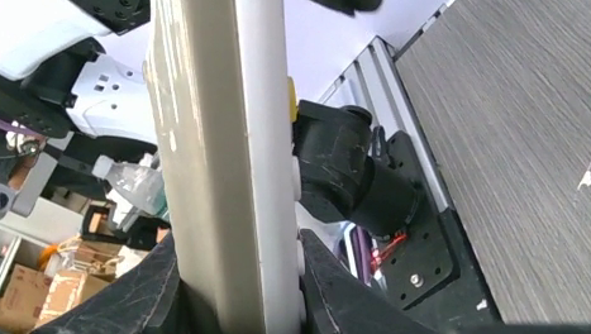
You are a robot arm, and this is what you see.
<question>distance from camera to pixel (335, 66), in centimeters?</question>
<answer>79.1 cm</answer>
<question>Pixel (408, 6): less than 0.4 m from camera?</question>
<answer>No</answer>
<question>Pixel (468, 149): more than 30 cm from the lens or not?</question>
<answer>Yes</answer>
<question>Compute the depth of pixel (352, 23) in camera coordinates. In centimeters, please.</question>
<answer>75.1 cm</answer>
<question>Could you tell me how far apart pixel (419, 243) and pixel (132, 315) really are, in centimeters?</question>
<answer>43.3 cm</answer>
